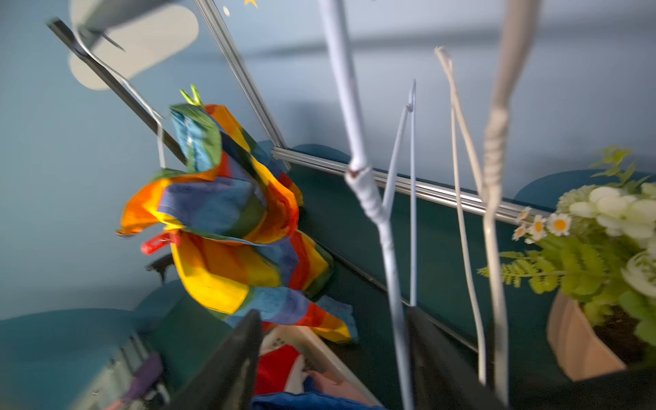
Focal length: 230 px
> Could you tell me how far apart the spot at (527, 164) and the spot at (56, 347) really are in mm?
It comes to 1159 mm.
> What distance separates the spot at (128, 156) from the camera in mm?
I'd estimate 598 mm.
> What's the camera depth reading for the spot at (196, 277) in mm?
It's roughly 264 mm from the lens.
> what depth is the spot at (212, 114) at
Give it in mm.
Its depth is about 435 mm.
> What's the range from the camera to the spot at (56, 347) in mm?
Looks like 576 mm.
